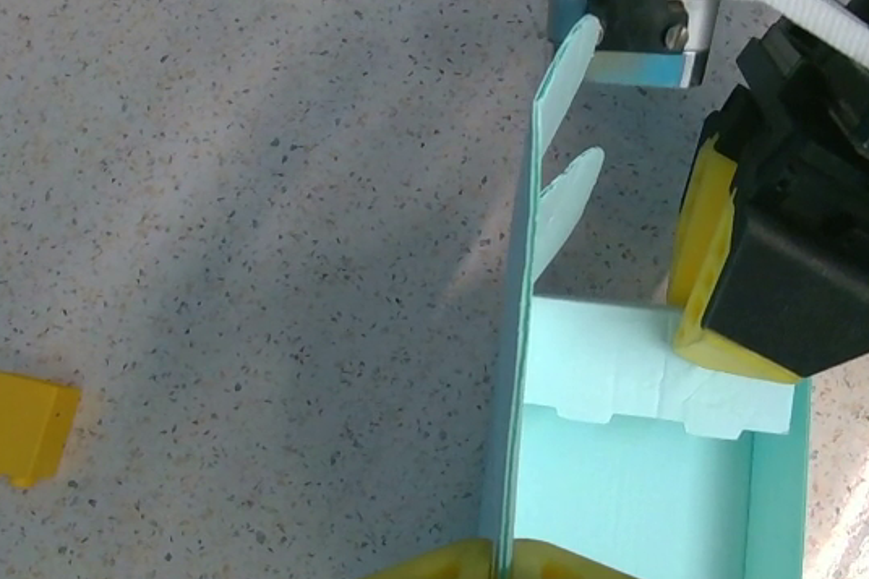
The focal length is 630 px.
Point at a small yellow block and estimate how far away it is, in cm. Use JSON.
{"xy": [21, 427], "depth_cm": 25.2}
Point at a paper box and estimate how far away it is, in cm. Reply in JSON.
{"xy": [654, 487], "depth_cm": 25.2}
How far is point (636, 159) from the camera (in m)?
0.276
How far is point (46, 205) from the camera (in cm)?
28.3
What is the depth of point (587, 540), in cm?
25.1
